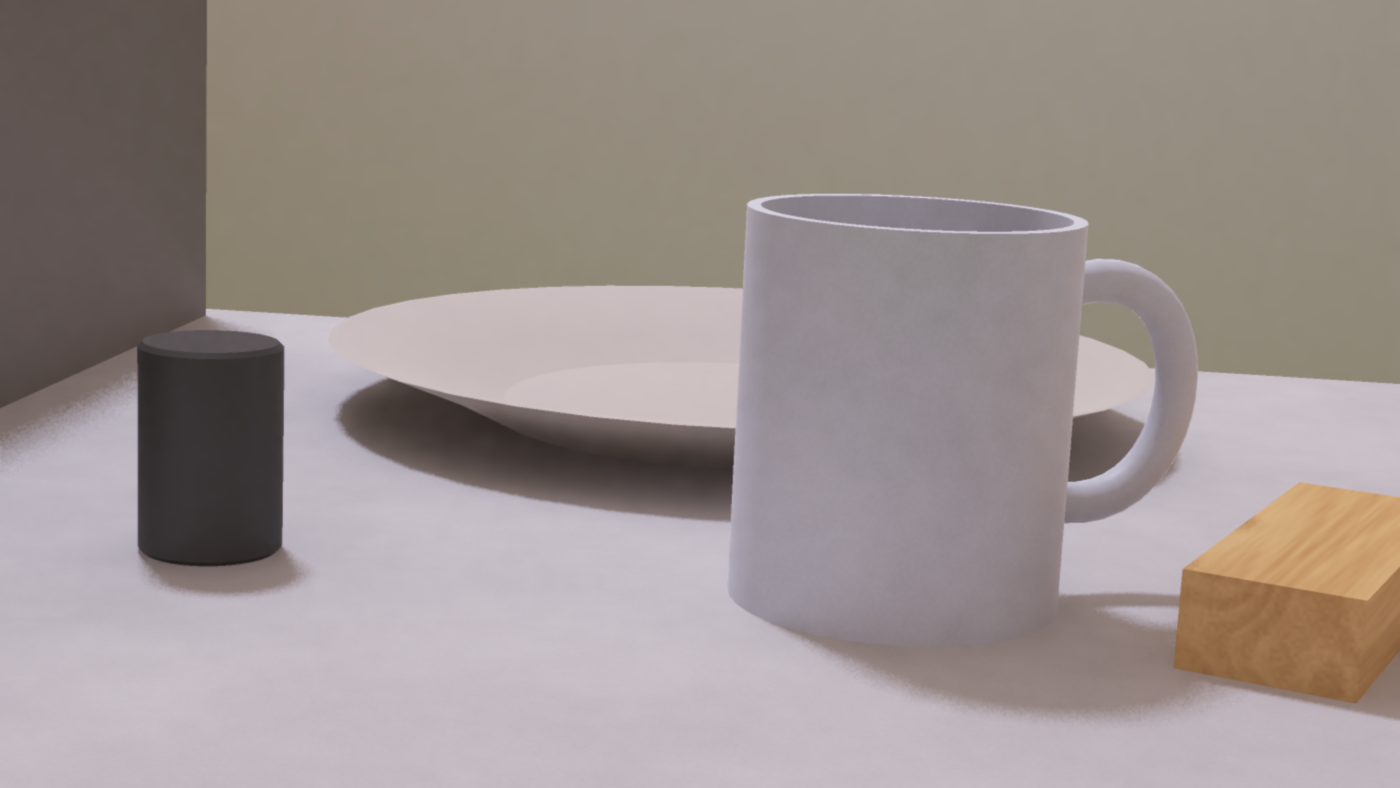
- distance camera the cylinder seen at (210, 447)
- 49.5 cm
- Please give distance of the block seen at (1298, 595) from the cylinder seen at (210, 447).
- 24.2 cm
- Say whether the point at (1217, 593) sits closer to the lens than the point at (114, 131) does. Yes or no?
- yes
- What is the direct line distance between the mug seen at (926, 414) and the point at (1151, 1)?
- 275.2 cm
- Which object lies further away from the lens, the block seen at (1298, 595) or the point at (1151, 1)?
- the point at (1151, 1)
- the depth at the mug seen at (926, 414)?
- 45.6 cm
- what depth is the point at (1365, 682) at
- 44.8 cm
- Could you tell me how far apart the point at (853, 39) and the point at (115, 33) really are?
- 255.6 cm
